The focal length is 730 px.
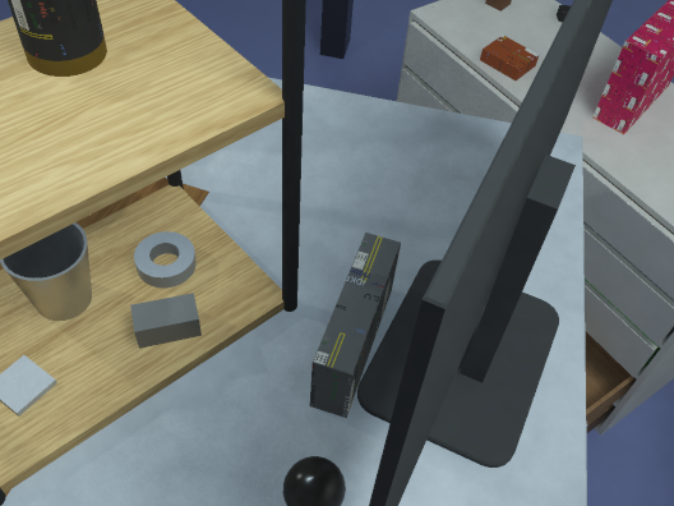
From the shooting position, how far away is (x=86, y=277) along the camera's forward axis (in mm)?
748

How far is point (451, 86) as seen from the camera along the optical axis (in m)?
1.46

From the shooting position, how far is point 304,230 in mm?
891

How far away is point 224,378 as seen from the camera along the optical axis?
75.8 centimetres

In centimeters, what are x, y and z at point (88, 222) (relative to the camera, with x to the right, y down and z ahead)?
(-29.3, -3.5, 87.8)

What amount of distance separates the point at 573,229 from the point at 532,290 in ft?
0.40

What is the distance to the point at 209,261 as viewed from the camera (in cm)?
83.3

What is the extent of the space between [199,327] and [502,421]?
1.062 ft

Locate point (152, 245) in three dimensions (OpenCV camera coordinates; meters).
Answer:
(-0.204, -0.008, 0.818)

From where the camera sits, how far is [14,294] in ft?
2.59

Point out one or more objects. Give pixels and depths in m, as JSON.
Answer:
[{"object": "box", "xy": [354, 326], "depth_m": 0.702}, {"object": "monitor", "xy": [516, 371], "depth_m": 0.772}]

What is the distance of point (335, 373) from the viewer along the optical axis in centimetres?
67.8

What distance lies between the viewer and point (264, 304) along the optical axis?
0.80 m
